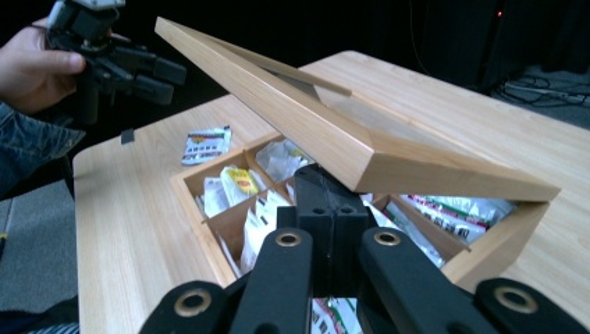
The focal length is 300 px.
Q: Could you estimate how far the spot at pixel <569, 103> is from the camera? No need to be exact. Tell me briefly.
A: About 1.57 m from the camera.
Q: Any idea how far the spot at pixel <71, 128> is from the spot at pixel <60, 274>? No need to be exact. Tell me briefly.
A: approx 1.06 m
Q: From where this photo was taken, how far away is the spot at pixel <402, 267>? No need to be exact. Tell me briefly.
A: About 0.06 m from the camera.
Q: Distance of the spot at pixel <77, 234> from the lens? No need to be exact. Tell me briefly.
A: Around 0.36 m.
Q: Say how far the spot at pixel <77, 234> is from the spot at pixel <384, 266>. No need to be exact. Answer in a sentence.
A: I'd say 0.41 m.
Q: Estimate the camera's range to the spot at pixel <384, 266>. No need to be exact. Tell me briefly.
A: Maybe 0.06 m.
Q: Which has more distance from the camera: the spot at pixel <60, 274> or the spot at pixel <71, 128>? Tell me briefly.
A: The spot at pixel <60, 274>.
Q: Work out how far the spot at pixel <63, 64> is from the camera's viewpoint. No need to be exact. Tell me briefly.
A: About 0.32 m.
